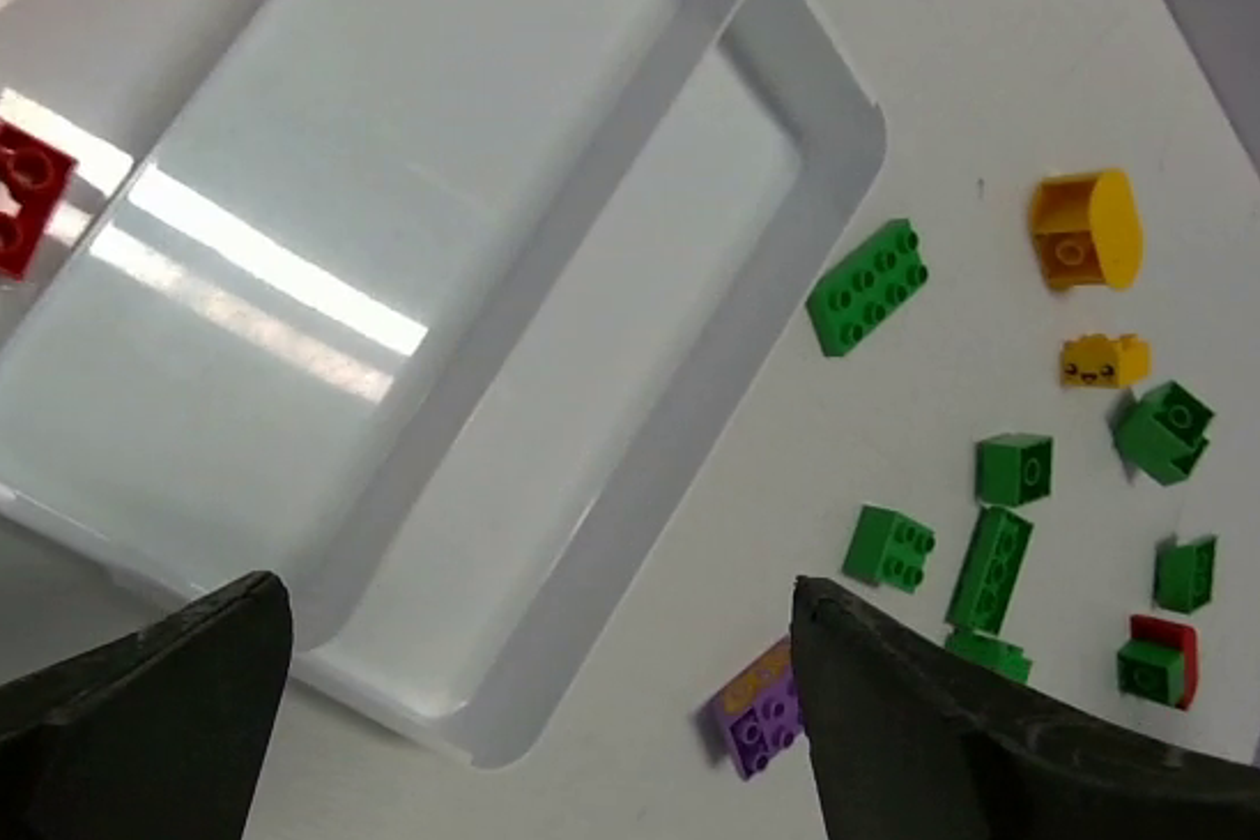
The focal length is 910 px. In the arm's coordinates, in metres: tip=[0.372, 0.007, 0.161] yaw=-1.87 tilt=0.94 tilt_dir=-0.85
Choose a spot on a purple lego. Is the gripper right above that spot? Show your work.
Purple lego: at (757, 709)
Spot straight below the gripper: (275, 501)
Error right in the picture ~ 0.190 m
Error up in the picture ~ -0.099 m
Picture right, in the arm's axes = (cos(yaw), sin(yaw)) = (cos(-1.87), sin(-1.87)) = (-0.295, -0.956)
Picture up, in the arm's axes = (-sin(yaw), cos(yaw)) = (0.956, -0.295)
Move = error right * picture right + error up * picture up = 0.190 * (-0.295, -0.956) + (-0.099) * (0.956, -0.295) = (-0.151, -0.152) m
Target = tip + move = (0.372, 0.007) + (-0.151, -0.152) = (0.221, -0.145) m
Distance to move = sqrt((-0.151)**2 + (-0.152)**2) = 0.214 m
Lined up (within 0.02 m)? 0.214 >= 0.02, so no
